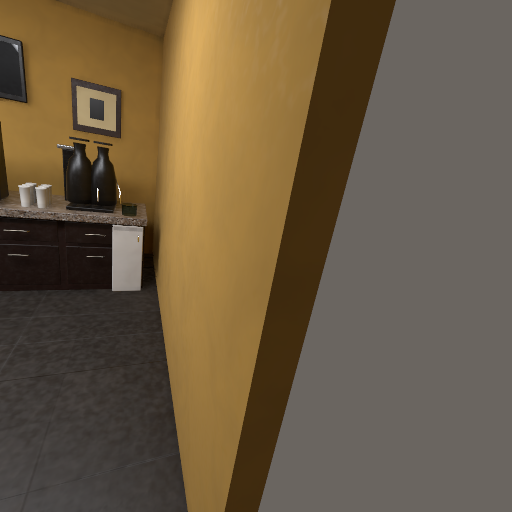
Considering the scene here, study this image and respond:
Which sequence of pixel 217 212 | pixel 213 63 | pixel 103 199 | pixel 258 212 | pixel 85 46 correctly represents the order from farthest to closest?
pixel 85 46
pixel 103 199
pixel 213 63
pixel 217 212
pixel 258 212

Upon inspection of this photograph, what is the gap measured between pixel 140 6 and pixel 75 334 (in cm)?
340.0

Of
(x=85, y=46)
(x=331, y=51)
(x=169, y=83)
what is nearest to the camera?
(x=331, y=51)

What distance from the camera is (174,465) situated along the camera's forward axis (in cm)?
153.0

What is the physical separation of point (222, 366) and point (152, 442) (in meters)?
1.167

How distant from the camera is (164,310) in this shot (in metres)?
2.571

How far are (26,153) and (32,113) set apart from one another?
496mm

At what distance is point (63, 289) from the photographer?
3.014 metres

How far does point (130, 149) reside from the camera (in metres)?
3.865

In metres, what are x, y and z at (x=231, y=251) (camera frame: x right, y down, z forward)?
(-0.077, -0.014, 0.851)

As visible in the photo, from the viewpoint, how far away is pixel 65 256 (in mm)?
2904

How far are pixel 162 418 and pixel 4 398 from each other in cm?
100.8

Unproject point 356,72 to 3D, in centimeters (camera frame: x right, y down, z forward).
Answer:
(18.5, -33.8, 49.7)

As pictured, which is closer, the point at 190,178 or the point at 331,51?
the point at 331,51

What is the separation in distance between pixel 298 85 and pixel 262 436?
89.3 cm

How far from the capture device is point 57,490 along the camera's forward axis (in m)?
1.334

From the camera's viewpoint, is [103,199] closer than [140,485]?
No

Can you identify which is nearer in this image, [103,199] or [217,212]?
[217,212]

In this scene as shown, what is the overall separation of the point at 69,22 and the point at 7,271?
2961mm

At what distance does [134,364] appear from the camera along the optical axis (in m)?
2.179

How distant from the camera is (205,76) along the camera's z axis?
1254 mm

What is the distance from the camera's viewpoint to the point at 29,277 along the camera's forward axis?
2.827m

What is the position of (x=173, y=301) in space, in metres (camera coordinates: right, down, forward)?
(-0.619, 0.341, 2.024)
